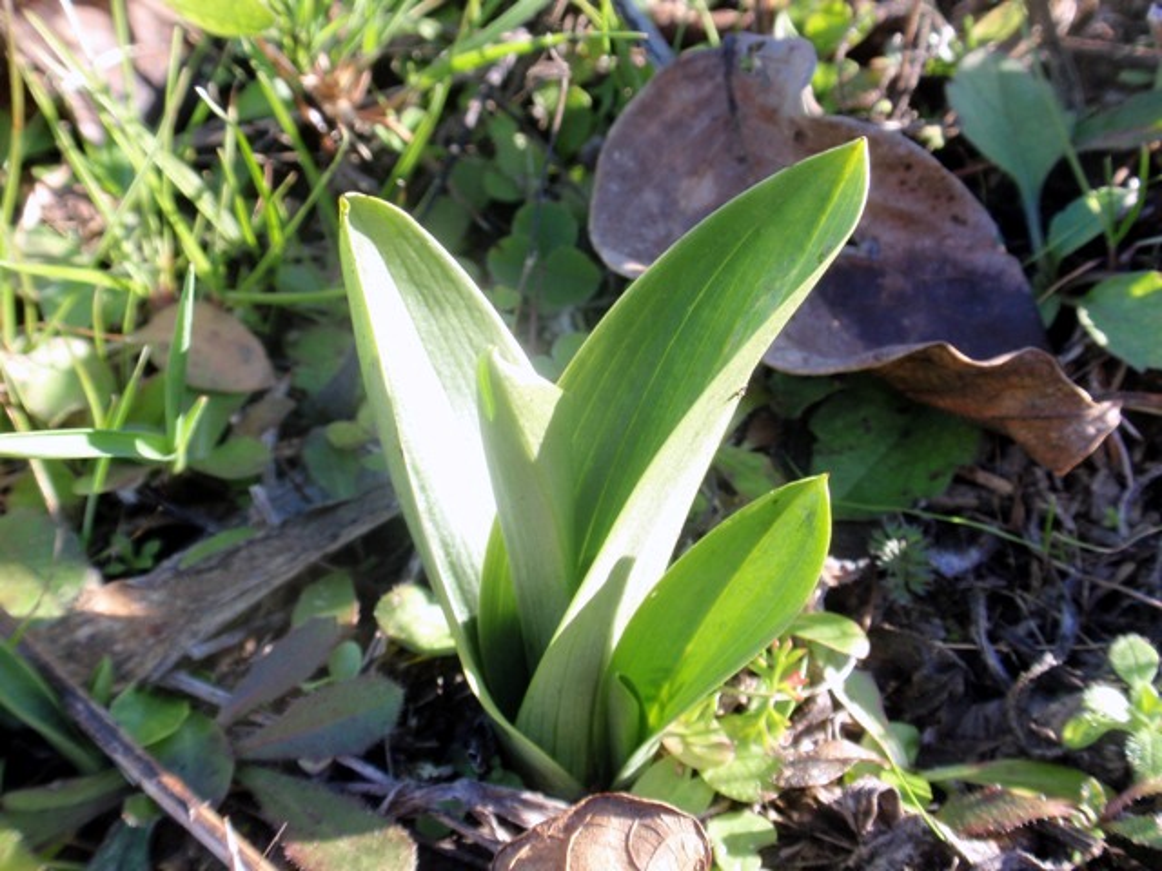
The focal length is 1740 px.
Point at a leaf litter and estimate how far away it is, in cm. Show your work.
Pixel: (881, 282)
Edge pixels: (638, 97), (1106, 434)
Apparent size = sqrt((1106 - 638)^2 + (434 - 97)^2) = 577 px
Actual size: about 12.8 cm
Distance from the camera = focal length * actual size / apparent size = 1740 * 12.8 / 577 = 38.6 cm
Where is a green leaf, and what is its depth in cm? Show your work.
Pixel: (679, 401)
Edge pixels: (532, 733), (859, 140)
Apparent size = sqrt((859 - 532)^2 + (733 - 140)^2) = 677 px
Actual size: about 10.3 cm
Distance from the camera = focal length * actual size / apparent size = 1740 * 10.3 / 677 = 26.5 cm
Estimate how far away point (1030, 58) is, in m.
0.426
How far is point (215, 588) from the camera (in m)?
0.342
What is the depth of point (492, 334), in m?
0.274
